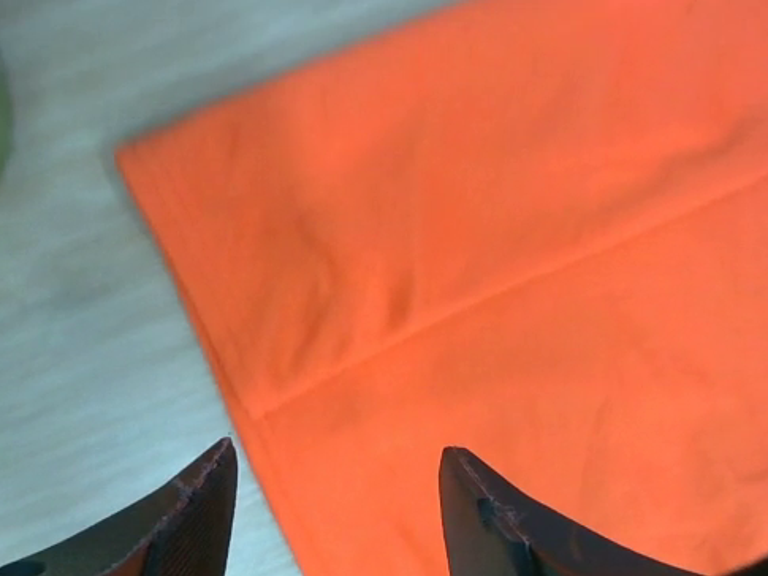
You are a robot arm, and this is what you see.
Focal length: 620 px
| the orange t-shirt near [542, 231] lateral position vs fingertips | right: 8.7 cm |
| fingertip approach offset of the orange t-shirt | 14.3 cm |
